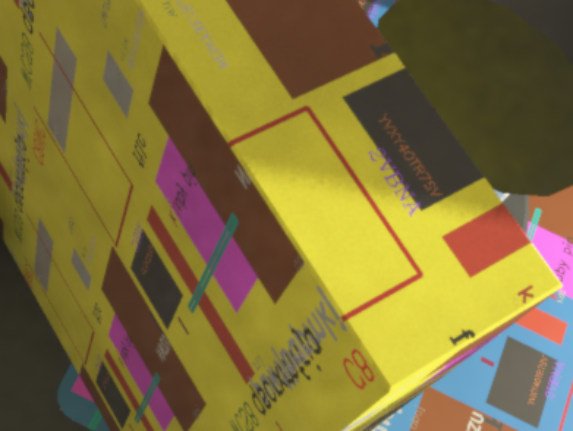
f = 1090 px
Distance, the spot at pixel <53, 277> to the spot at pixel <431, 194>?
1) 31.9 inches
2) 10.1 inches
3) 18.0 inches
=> 2
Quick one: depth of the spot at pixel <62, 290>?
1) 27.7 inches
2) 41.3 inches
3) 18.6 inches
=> 3
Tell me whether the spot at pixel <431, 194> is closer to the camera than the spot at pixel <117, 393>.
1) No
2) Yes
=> 2
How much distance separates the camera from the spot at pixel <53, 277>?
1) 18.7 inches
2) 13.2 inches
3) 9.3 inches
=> 1
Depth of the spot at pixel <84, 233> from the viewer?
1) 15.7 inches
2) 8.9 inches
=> 1
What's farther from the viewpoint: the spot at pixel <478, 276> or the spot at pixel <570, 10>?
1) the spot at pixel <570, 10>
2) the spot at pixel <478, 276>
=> 1
